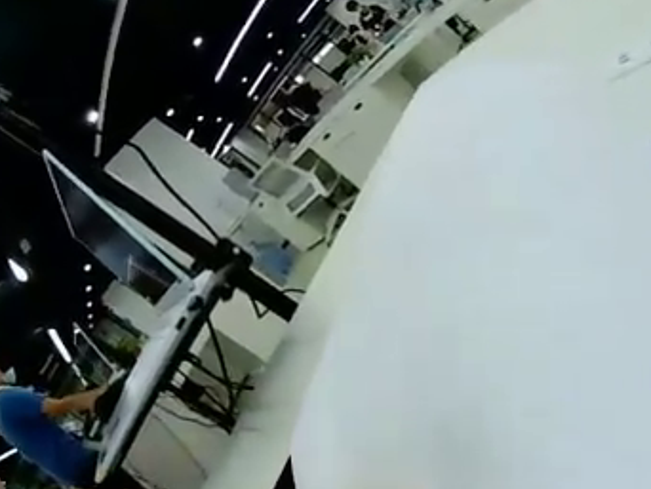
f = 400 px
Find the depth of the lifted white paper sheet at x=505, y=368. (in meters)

0.182 meters

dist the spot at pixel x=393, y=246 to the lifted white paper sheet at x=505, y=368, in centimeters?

24.8 centimeters

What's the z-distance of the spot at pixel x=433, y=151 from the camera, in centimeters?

53.5 centimeters

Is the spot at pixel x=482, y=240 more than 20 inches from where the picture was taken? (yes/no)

no

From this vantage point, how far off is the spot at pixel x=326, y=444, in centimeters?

26.6 centimeters

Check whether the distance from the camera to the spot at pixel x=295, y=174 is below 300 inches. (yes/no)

yes

